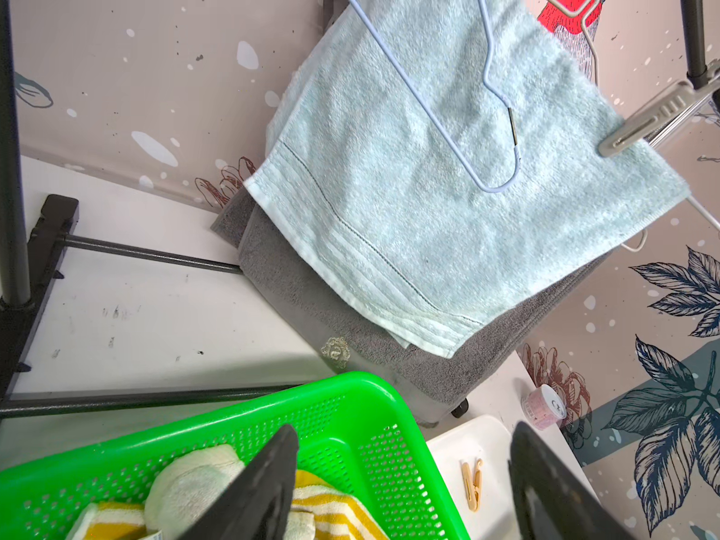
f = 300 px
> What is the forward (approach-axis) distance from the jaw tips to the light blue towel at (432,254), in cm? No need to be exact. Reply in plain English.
The light blue towel: 23 centimetres.
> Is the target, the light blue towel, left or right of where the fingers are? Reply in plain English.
Right for the light blue towel.
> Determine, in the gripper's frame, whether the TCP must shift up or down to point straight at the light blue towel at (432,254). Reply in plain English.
It's down.
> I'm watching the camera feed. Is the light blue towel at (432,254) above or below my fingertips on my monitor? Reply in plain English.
The light blue towel at (432,254) appears above the fingertips in the picture.
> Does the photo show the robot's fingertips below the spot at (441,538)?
No.
